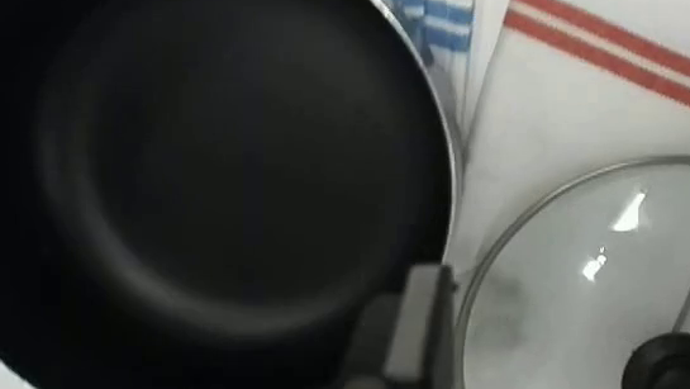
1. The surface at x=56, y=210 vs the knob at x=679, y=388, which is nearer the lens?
the knob at x=679, y=388
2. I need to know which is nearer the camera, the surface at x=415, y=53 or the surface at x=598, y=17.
the surface at x=415, y=53
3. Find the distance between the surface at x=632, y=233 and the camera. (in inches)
19.5 in
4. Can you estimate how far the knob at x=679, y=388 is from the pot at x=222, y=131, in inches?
10.9 in
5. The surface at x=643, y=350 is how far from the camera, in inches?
18.9 in
